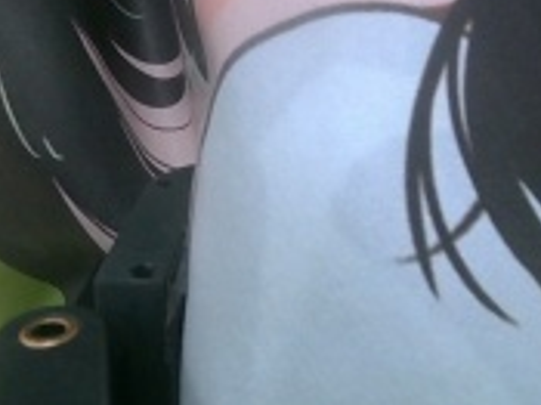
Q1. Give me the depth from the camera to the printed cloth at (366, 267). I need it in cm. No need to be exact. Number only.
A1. 6

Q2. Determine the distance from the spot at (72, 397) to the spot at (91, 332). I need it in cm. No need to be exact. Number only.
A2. 1

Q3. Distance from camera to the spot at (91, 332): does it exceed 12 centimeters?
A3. nope

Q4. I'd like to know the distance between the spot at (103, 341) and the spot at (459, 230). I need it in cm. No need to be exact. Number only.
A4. 4

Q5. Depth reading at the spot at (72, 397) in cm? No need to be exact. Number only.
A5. 6

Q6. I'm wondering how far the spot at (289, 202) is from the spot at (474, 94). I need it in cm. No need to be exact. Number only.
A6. 2

